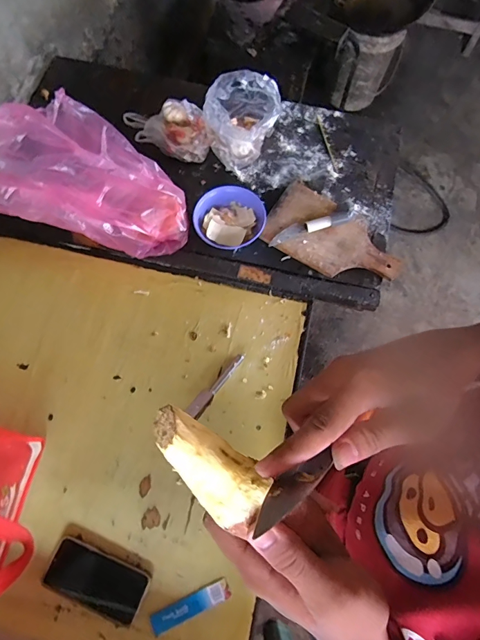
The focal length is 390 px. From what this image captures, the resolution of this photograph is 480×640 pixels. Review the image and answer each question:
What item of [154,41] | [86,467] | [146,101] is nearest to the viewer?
[86,467]

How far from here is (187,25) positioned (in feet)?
5.442

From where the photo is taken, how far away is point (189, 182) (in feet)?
2.951

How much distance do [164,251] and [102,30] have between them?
0.874 m

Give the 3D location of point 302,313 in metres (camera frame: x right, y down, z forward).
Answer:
(0.129, -0.014, 0.799)

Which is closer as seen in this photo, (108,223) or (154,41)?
(108,223)

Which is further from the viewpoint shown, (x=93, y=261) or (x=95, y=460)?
(x=93, y=261)

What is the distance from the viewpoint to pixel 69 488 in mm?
683

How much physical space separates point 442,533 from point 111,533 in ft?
1.883

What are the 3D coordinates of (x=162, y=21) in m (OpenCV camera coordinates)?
(-0.303, -1.162, 1.508)

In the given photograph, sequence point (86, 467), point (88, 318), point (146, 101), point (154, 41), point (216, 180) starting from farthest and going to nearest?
point (154, 41) > point (146, 101) > point (216, 180) > point (88, 318) > point (86, 467)

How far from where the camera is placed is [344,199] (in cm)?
87.9

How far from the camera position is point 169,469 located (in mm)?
708

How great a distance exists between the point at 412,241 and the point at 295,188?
101.7 cm

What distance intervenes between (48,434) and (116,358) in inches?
7.11

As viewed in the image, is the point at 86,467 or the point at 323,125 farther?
the point at 323,125

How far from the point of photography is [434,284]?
161.3cm

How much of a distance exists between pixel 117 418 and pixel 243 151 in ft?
2.061

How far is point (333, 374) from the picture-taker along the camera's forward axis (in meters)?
0.284

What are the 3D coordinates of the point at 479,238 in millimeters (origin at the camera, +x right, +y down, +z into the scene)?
(1040, -356, 1682)

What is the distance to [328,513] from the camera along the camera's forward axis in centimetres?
44.7

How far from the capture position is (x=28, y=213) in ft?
2.127

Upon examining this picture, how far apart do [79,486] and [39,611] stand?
19.0 cm
